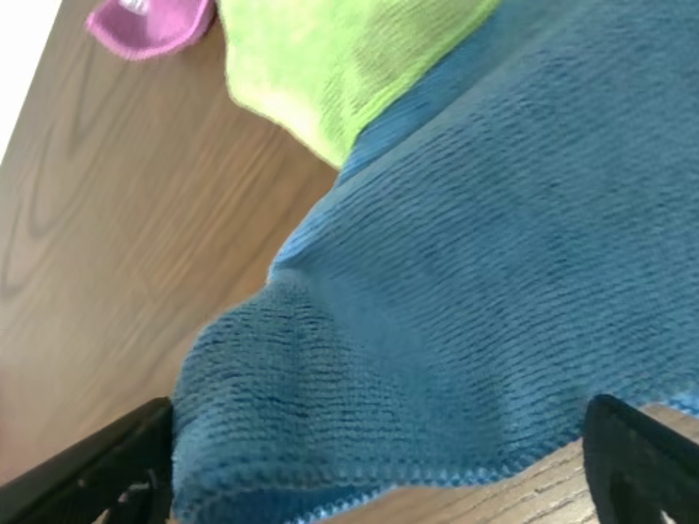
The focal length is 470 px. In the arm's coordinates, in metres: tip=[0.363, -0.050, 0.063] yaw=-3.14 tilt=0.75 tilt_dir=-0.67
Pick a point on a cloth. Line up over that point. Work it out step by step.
Cloth: at (573, 242)
Where the gripper would land: (374, 433)
Gap right in the picture ≈ 0.028 m
Gap up in the picture ≈ 0.039 m
Picture right, in the arm's axes = (cos(yaw), sin(yaw)) = (cos(-3.14), sin(-3.14)) = (-1.000, -0.002)
Picture up, in the arm's axes = (-sin(yaw), cos(yaw)) = (0.002, -1.000)
Move = gap right × picture right + gap up × picture up = 0.028 × (-1.000, -0.002) + 0.039 × (0.002, -1.000) = (-0.028, -0.039) m
Target = tip + move = (0.363, -0.050) + (-0.028, -0.039) = (0.335, -0.089) m
Length of the move = √((-0.028)² + (-0.039)²) = 0.048 m
Lined up before moving (within 0.02 m)? 0.048 ≥ 0.02, so no
